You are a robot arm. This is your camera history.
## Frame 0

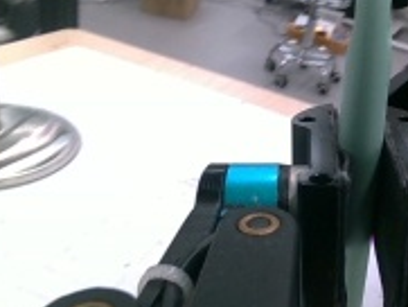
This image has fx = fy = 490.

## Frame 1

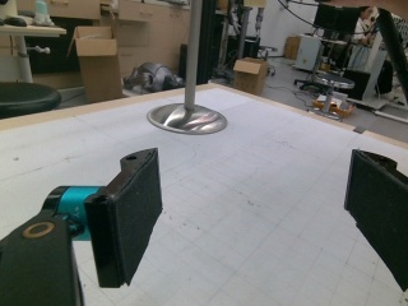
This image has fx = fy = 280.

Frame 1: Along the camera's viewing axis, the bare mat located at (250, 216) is 29.0 centimetres out.
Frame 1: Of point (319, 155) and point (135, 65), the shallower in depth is point (319, 155).
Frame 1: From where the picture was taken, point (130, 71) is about 299.2 centimetres away.
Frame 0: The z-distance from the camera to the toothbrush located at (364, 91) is 8.7 centimetres.
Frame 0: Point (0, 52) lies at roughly 65.0 centimetres from the camera.
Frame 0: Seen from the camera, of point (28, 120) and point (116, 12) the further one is point (116, 12).
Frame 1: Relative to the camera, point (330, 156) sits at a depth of 44.2 centimetres.
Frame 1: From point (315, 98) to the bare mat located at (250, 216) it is 299.7 centimetres.
